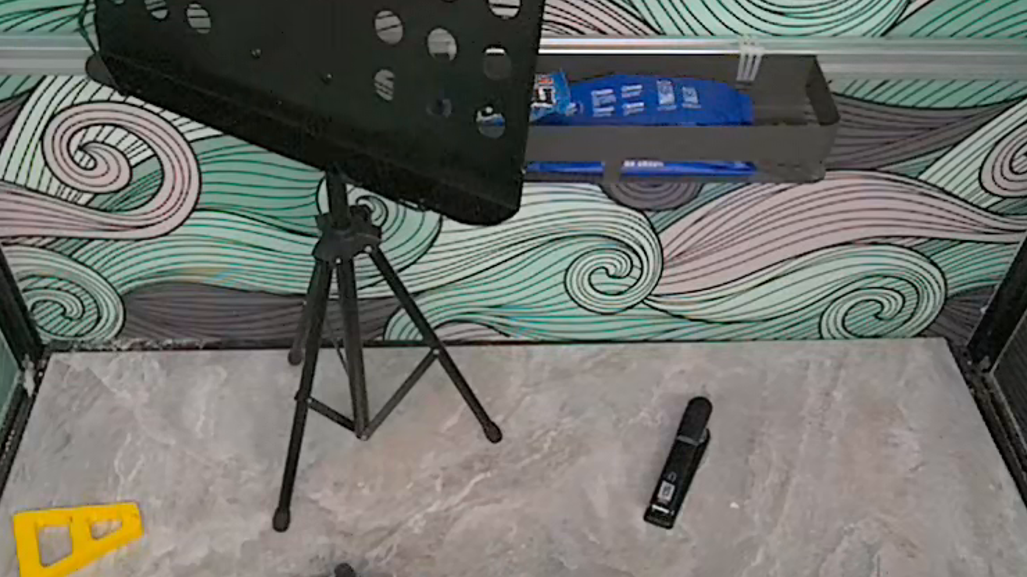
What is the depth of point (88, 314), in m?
1.242
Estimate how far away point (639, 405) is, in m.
1.177
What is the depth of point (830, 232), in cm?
114.6
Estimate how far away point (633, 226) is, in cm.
115.8
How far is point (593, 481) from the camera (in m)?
1.114
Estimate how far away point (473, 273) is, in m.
1.197
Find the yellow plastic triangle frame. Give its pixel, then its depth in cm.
(58, 544), 103.7 cm
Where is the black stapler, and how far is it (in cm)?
(694, 429), 108.6 cm
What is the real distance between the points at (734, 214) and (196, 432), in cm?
65.9
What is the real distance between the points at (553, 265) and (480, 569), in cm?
38.4
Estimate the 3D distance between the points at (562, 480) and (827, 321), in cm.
42.1
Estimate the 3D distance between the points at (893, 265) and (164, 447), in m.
0.875
